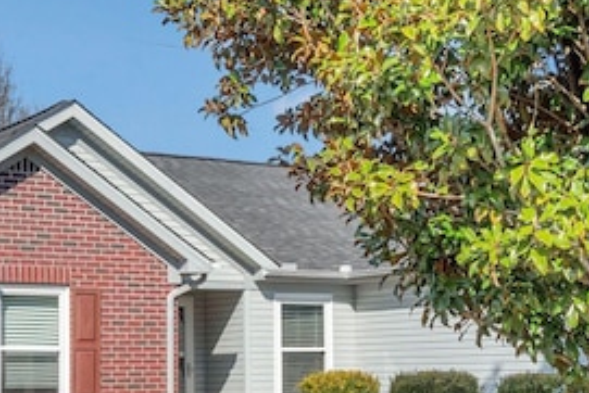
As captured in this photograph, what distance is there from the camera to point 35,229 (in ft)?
55.4

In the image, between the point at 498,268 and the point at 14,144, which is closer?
the point at 498,268

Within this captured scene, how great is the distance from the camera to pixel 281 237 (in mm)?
21599

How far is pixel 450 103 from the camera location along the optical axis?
798 cm

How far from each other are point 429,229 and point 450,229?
0.23 metres

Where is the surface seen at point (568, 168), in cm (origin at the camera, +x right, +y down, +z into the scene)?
(159, -16, 746)

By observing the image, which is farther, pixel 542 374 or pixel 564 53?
pixel 542 374

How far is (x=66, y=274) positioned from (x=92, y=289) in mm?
411

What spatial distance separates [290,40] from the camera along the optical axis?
9.06 metres

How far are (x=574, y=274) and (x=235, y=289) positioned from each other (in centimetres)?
1309

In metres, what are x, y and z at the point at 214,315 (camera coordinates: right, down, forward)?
(-1.30, 1.94, 20.95)

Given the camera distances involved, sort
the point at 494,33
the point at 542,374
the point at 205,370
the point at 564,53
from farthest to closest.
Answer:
the point at 205,370, the point at 542,374, the point at 564,53, the point at 494,33

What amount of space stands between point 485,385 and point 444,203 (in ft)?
34.9

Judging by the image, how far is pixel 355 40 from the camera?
308 inches

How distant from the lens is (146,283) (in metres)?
17.7

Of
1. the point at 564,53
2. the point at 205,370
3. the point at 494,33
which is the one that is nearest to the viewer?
the point at 494,33

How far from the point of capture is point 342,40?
7.91m

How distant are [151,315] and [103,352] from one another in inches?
35.8

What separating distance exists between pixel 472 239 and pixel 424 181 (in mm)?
708

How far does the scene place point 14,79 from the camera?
142 feet

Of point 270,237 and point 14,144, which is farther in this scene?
point 270,237

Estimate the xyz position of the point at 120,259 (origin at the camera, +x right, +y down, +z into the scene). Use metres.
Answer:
(-2.35, 0.85, 17.50)

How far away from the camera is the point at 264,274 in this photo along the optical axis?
65.1ft
